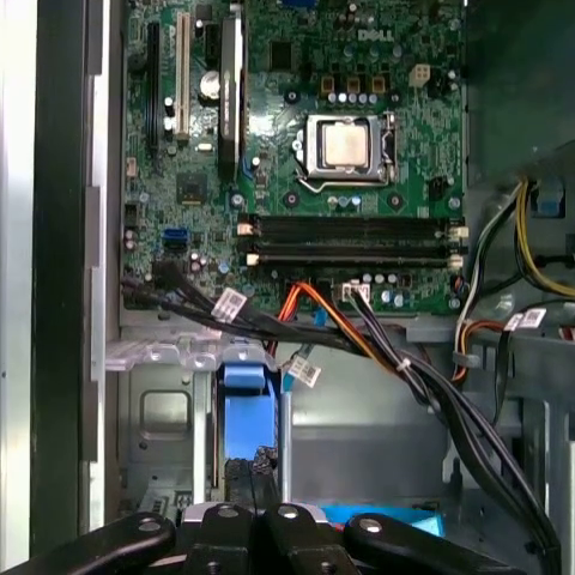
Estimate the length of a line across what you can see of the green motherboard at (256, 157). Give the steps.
True size ~ 24.5 cm
Opposite edges: (126, 157), (462, 157)
Size in the image = 462 - 126 = 336 px
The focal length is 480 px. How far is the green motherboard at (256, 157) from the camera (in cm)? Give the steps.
Distance from the camera = focal length * true size / size in the image = 480 * 24.5 / 336 = 35.0 cm
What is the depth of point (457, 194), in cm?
34.4
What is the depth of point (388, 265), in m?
0.334
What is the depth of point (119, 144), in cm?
33.2
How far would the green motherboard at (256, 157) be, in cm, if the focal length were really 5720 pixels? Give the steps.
Distance from the camera = focal length * true size / size in the image = 5720 * 24.5 / 336 = 417.1 cm
